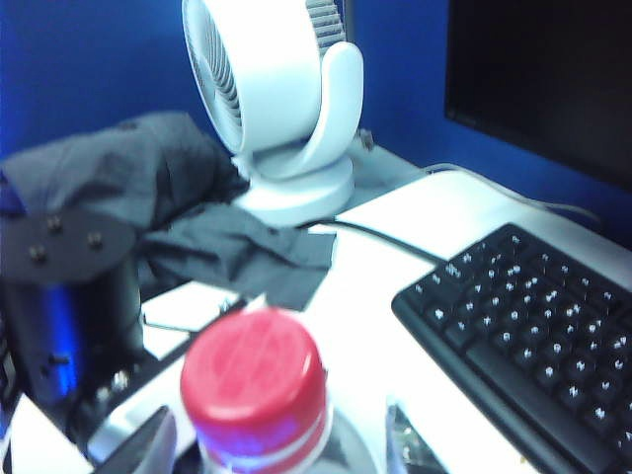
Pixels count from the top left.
(1) Compute the depth of the white desk fan seen at x=276, y=110 in camera coordinates. Answer in centimeters. No need to be exact.
Solution: About 49 centimeters.
(2) what is distance of the cap seen at x=255, y=384 to the camera
Answer in centimeters. No need to be exact.
Solution: About 8 centimeters.
(3) Please estimate how far the cap seen at x=255, y=384 lies from the white desk fan seen at x=276, y=110. Answer in centimeters. No need to be exact.
Solution: About 44 centimeters.
